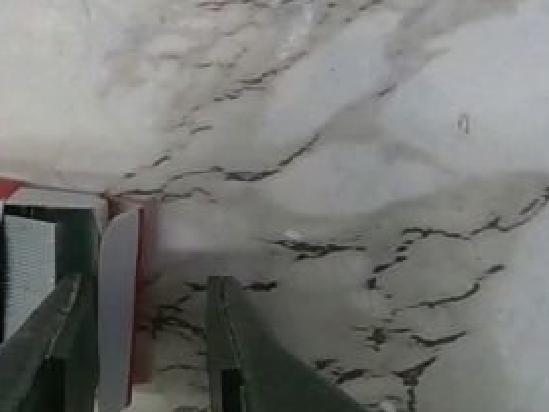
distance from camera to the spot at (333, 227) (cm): 14.9
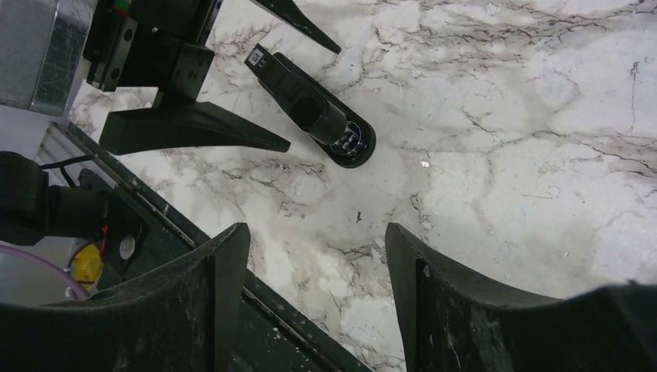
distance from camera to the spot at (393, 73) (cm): 27.5
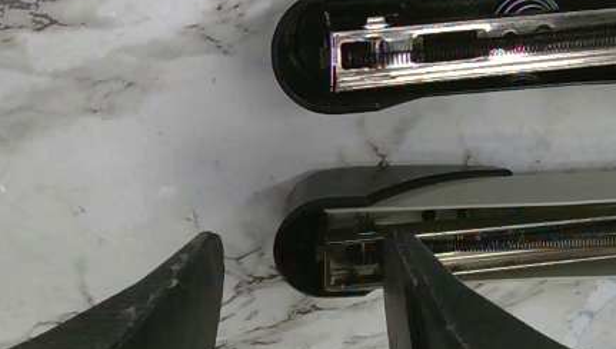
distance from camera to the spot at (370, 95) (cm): 14.1
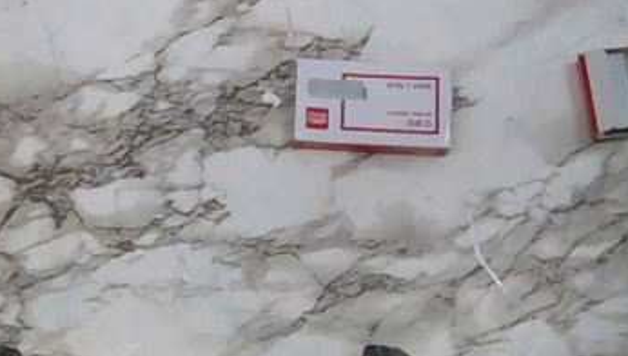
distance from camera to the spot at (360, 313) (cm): 33.5
